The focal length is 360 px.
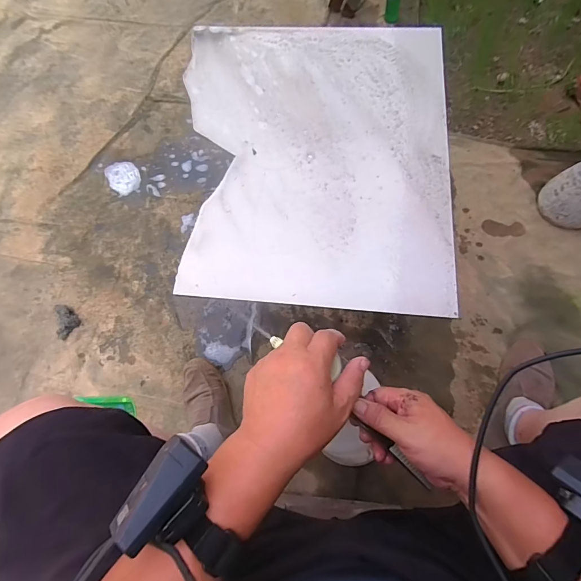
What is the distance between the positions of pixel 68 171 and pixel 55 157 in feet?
0.23

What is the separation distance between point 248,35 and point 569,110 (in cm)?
87.7

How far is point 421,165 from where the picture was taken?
59.9cm

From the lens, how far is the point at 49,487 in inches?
12.62

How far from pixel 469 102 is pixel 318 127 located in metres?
0.61

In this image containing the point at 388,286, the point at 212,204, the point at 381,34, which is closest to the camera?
the point at 388,286

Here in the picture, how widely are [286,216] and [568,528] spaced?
48.0 centimetres

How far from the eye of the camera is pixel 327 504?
695 mm

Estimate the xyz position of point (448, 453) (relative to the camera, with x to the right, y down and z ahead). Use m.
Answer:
(0.144, 0.149, 0.335)

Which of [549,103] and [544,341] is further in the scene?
[549,103]

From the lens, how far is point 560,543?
0.29 m

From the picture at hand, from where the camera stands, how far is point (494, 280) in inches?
32.13

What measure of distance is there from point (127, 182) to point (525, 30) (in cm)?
124.3

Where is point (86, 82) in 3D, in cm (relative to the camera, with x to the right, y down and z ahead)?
(-62.5, -63.5, 105.7)

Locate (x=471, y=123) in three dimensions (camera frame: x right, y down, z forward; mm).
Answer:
(496, -457, 977)

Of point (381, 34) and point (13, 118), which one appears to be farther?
point (13, 118)

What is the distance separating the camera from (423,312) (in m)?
0.52

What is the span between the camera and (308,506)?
2.287 feet

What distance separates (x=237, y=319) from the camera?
33.35 inches

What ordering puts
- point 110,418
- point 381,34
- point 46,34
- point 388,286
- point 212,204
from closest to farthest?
1. point 110,418
2. point 388,286
3. point 212,204
4. point 381,34
5. point 46,34

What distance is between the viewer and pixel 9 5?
1.16 metres

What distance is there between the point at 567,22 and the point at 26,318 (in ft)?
5.63
